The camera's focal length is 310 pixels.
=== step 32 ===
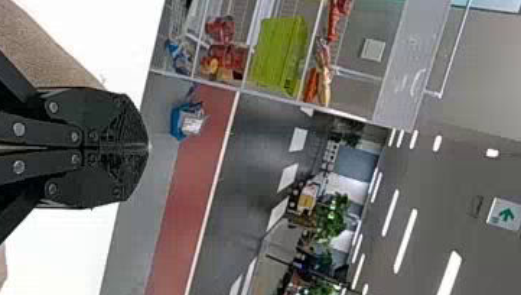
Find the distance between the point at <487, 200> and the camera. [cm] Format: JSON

{"result_cm": 334}

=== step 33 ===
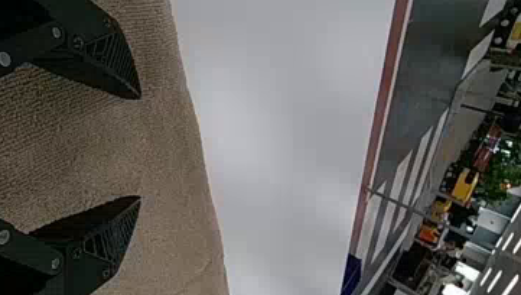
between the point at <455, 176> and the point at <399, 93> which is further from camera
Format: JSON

{"result": "point at <455, 176>"}

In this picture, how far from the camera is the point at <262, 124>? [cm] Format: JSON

{"result_cm": 34}

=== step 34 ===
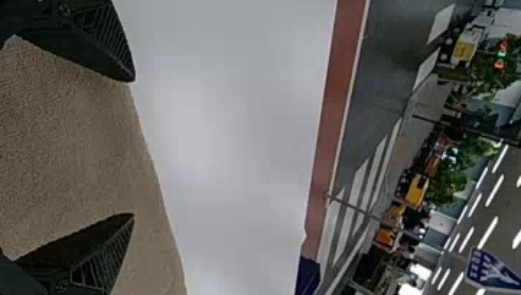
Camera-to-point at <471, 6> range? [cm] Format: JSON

{"result_cm": 897}

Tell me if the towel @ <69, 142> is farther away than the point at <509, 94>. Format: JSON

{"result": false}

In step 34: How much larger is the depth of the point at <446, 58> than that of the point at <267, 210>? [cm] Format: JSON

{"result_cm": 705}

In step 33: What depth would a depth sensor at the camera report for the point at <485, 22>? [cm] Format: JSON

{"result_cm": 566}

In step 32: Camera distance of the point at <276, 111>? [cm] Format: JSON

{"result_cm": 490}

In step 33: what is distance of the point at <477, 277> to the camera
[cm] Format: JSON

{"result_cm": 705}

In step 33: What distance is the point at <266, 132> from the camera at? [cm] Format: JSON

{"result_cm": 35}

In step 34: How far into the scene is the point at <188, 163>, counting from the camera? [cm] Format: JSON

{"result_cm": 36}

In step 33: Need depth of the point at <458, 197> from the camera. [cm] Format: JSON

{"result_cm": 799}

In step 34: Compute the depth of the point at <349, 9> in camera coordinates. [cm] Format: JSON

{"result_cm": 257}

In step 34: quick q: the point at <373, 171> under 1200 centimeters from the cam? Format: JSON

{"result": true}

